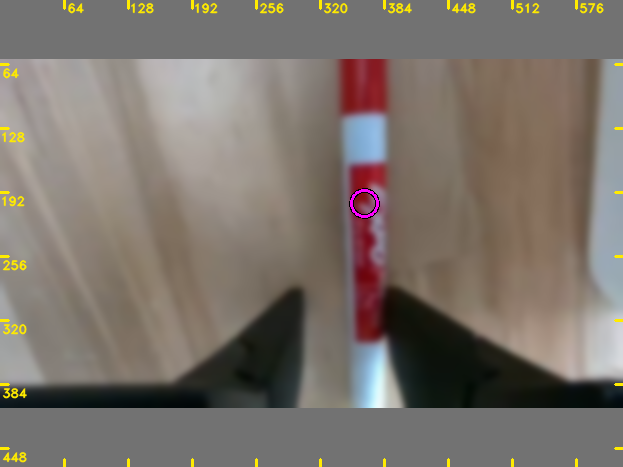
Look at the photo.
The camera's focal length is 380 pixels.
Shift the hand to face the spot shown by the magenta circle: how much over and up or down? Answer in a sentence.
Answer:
Adjust 0.2cm to the right and 3.2cm up.
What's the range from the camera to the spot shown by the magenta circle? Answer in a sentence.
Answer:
I'd estimate 8.9cm.
